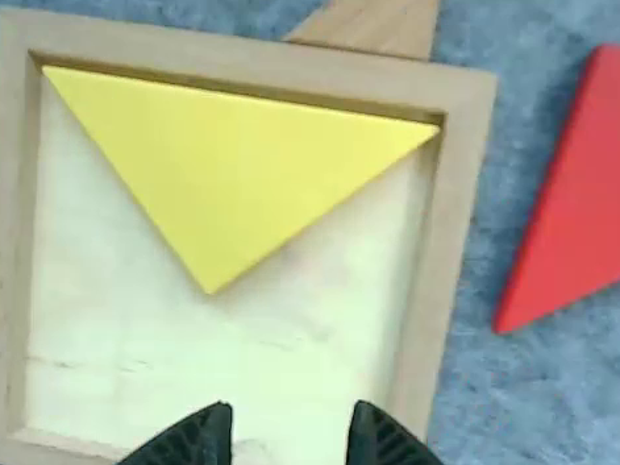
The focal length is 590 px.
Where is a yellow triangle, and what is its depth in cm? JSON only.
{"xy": [234, 166], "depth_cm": 14.3}
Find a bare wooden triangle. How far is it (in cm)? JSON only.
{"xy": [377, 20], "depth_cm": 13.4}
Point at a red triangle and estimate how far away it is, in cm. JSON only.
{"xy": [608, 178], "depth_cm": 13.2}
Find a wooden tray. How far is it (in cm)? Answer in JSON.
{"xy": [446, 257], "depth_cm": 14.0}
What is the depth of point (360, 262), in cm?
15.0
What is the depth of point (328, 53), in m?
0.136
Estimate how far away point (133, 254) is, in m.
0.158
